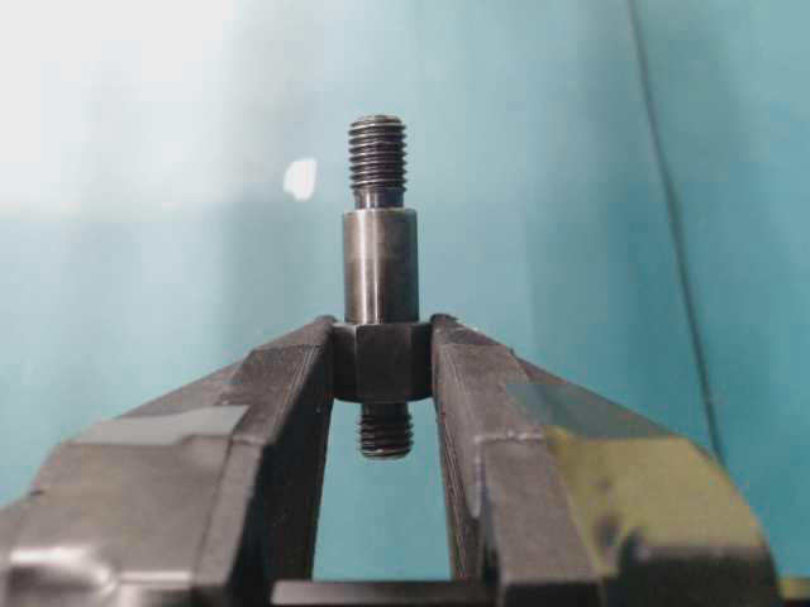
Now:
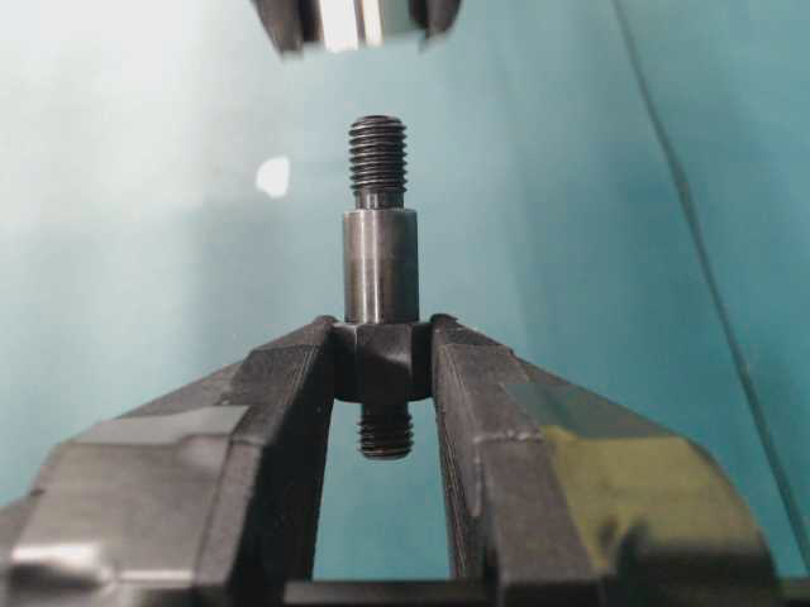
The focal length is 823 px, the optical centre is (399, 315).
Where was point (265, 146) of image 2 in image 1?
[292, 147]
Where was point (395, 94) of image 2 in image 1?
[416, 102]
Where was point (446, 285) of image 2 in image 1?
[453, 296]
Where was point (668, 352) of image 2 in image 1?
[648, 372]
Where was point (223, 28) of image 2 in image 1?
[255, 21]
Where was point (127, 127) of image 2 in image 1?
[161, 118]
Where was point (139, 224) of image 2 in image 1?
[173, 218]
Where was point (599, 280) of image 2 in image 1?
[592, 299]
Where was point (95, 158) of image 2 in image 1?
[131, 148]
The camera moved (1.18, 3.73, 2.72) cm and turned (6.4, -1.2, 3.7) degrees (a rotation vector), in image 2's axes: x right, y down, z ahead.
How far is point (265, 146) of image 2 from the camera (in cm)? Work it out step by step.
Match in image 1: (292, 147)
Lens distortion: small
Without the rotation = (292, 147) rotated by (-6.4, 1.2, -3.7) degrees = (304, 248)
Disparity in y = 248 - 146 = 102 px
Pixels from centre = 248 - 315 = -67 px
Depth = (focal length * move down - pixels from centre * move ahead) / disparity = (823 * 3.73 - (-67) * 2.72) / 102 = (3069.79 - (-182.24)) / 102 = 3252.03 / 102 = 31.9 cm
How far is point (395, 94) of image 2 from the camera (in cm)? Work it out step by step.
Match in image 1: (416, 102)
Lens distortion: small
Without the rotation = (416, 102) rotated by (-6.4, 1.2, -3.7) degrees = (422, 196)
Disparity in y = 196 - 94 = 102 px
Pixels from centre = 196 - 315 = -119 px
Depth = (focal length * move down - pixels from centre * move ahead) / disparity = (823 * 3.73 - (-119) * 2.72) / 102 = (3069.79 - (-323.68)) / 102 = 3393.47 / 102 = 33.3 cm
